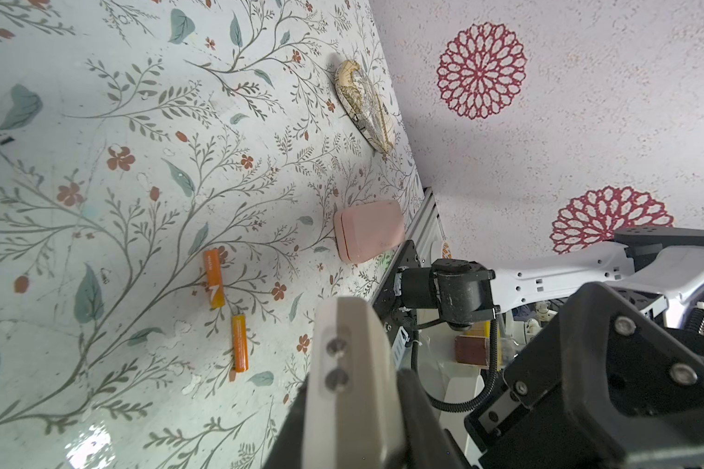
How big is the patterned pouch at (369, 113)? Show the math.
Physical span ≈ 15.2 cm
Edges: (339, 65), (392, 149)
Apparent span = sqrt((392 - 339)^2 + (149 - 65)^2) = 99 px
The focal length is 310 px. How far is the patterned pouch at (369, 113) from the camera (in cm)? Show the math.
Depth = focal length * physical span / apparent span = 310 * 15.2 / 99 = 47.6 cm
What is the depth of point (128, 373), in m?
0.20
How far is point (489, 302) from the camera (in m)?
0.44
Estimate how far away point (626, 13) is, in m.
0.51
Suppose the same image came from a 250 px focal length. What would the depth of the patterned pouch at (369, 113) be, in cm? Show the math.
Depth = focal length * physical span / apparent span = 250 * 15.2 / 99 = 38.4 cm
